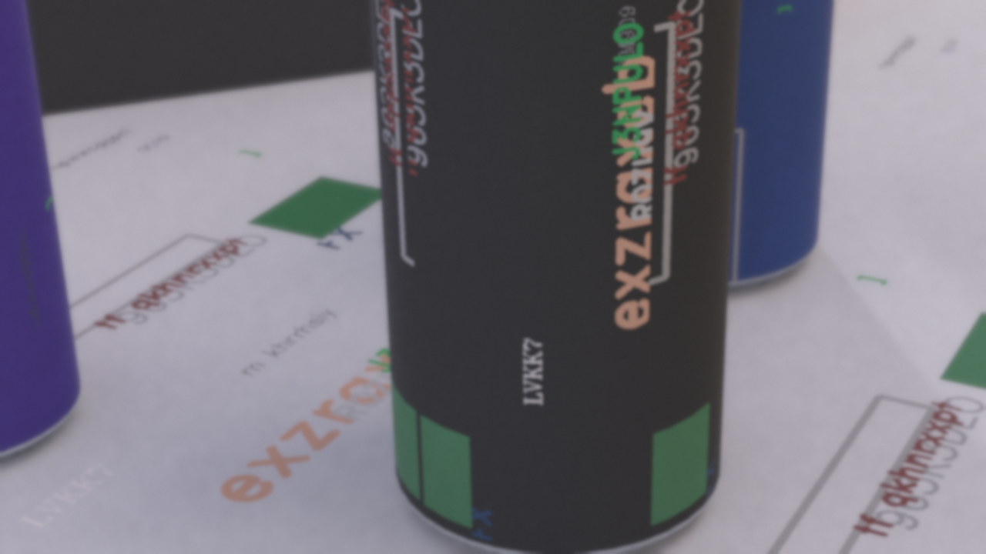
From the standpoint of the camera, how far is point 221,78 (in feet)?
1.853

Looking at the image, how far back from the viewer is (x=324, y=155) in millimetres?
517

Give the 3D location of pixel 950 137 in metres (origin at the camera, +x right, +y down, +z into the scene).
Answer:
(0.137, -0.042, 0.519)

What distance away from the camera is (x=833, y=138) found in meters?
0.520

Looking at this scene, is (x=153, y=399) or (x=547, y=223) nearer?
(x=547, y=223)

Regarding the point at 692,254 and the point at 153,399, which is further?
the point at 153,399

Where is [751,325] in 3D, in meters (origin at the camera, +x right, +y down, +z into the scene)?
(0.062, 0.012, 0.414)

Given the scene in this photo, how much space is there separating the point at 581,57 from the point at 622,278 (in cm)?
4.2

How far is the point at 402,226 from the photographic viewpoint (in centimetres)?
31.1

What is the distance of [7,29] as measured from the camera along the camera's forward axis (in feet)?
1.097

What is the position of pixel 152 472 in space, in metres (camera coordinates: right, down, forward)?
(-0.071, 0.041, 0.362)

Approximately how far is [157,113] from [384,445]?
21.8 centimetres

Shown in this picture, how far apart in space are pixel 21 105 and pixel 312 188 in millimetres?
158

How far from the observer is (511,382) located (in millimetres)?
309

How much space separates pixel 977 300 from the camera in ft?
1.390

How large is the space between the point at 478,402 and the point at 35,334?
103 mm

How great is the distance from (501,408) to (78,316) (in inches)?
6.07

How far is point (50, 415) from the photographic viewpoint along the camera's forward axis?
1.206 feet

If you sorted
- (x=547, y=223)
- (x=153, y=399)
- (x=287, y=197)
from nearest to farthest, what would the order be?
(x=547, y=223), (x=153, y=399), (x=287, y=197)

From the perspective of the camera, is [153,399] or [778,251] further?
[778,251]

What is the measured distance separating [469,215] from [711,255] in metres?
0.046

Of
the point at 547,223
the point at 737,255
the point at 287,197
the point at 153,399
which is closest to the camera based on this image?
the point at 547,223

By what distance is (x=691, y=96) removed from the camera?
0.960ft
